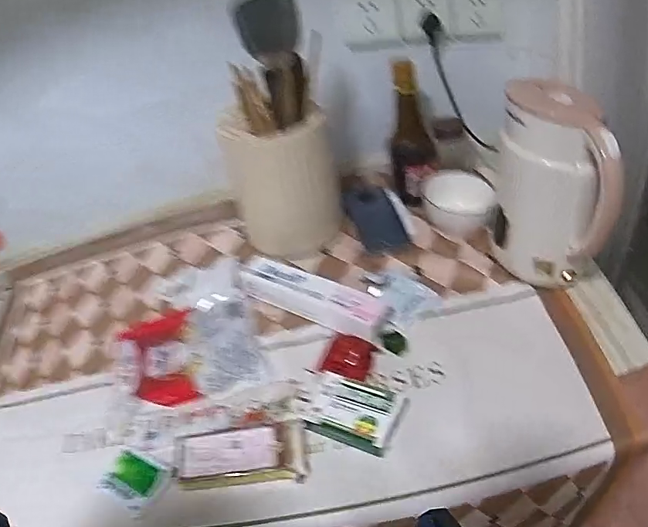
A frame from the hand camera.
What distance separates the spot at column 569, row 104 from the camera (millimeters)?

~489 millimeters

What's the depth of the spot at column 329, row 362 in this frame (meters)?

~0.560 meters

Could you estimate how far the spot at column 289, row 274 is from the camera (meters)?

~0.653 meters

